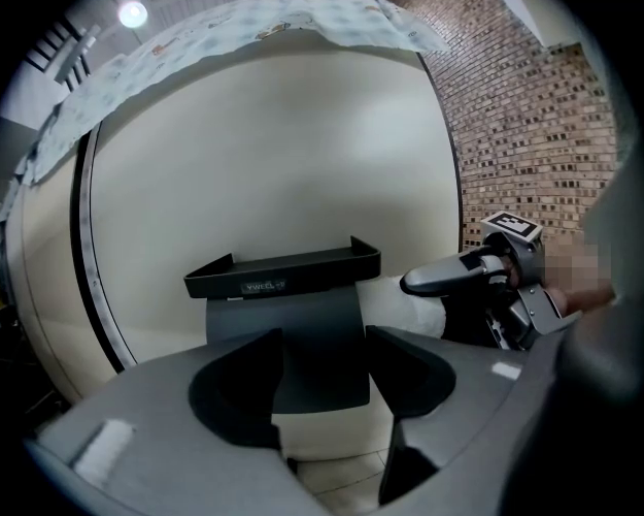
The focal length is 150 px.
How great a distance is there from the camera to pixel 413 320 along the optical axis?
12.0 centimetres

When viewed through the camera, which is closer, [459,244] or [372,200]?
[372,200]

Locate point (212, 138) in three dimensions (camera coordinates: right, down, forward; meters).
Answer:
(-0.167, -0.183, 0.173)

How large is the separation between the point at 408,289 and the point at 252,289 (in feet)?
0.436

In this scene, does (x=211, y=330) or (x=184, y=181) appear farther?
(x=184, y=181)

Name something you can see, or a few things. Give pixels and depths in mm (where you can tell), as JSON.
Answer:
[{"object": "red brick wall", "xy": [537, 120]}, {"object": "toilet paper roll", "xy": [409, 311], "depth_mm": 123}]

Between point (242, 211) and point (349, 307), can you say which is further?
point (242, 211)

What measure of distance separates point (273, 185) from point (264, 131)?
0.086 meters

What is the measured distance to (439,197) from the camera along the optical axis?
0.218m

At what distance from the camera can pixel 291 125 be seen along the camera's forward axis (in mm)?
181

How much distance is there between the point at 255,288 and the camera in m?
0.114

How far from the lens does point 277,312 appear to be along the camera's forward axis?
0.123m

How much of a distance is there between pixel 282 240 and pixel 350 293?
13.0 centimetres

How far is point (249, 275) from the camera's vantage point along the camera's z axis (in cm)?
11.2

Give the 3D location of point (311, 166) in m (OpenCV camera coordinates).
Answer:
(-0.014, -0.126, 0.196)

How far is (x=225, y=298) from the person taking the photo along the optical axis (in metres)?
0.115

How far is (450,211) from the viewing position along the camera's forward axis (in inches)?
8.80

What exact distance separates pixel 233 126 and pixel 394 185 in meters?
0.260
